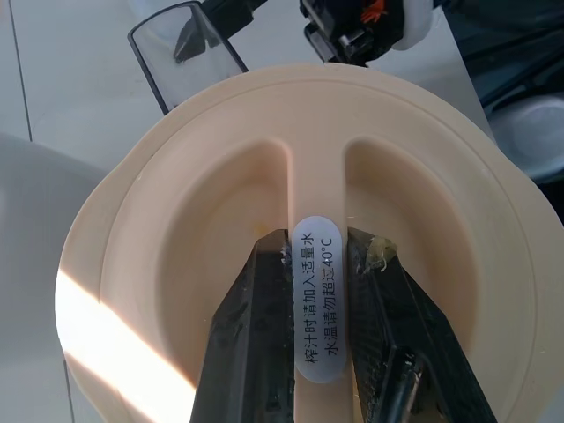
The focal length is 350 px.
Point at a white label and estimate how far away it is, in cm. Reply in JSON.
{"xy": [320, 345], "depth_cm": 8.5}
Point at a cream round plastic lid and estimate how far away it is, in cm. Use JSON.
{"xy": [351, 145], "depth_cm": 10.6}
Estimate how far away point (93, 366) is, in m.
0.09
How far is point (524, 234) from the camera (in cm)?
9.7
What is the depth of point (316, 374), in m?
0.09
